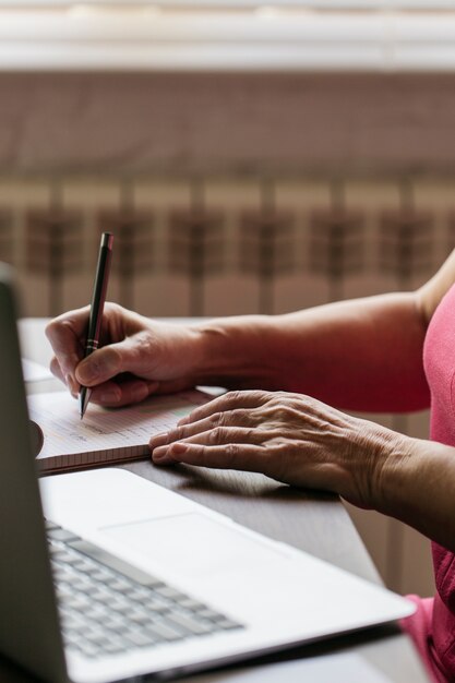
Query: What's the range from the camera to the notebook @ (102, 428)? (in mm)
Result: About 1106 mm.
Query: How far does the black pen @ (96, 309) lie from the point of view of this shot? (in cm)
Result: I'd say 117.3 cm.
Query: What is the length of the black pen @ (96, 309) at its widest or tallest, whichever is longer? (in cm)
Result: My estimate is 13.7 cm.
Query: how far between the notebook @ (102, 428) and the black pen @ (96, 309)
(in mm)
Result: I'd say 107 mm.
